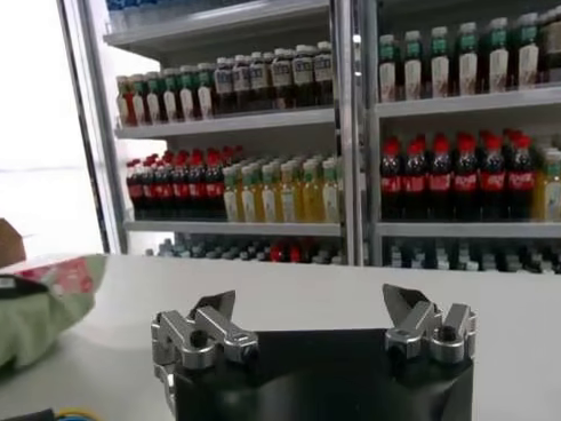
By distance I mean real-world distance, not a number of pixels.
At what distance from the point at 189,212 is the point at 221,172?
0.204 meters

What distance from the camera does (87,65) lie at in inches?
83.99

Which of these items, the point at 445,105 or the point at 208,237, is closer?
the point at 445,105

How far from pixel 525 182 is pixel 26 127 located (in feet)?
8.897

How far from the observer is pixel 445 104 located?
101.1 centimetres

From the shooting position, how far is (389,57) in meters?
1.068

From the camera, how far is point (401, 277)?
591 millimetres

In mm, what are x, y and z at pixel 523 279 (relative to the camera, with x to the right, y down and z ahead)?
(366, 104, 538)

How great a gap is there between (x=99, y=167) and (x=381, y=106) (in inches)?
73.39

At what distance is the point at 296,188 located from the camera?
122.9cm

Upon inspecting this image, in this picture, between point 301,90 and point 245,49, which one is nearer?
point 301,90

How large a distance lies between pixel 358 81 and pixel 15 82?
2.318m

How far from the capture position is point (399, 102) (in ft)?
3.438

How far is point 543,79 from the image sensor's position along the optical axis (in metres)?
0.952

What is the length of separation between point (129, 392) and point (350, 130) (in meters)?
0.822

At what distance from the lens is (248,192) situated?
1.286 metres

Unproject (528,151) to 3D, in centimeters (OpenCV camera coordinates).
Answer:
(67.4, -16.0, 97.4)

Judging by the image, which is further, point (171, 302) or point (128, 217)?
point (128, 217)

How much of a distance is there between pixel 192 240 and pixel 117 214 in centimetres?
96.8

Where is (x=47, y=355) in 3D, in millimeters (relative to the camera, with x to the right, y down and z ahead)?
(-284, 176, 468)

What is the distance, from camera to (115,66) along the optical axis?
210.6 centimetres

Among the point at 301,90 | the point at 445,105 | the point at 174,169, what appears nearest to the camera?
the point at 445,105

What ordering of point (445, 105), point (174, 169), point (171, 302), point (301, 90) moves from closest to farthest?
point (171, 302) < point (445, 105) < point (301, 90) < point (174, 169)
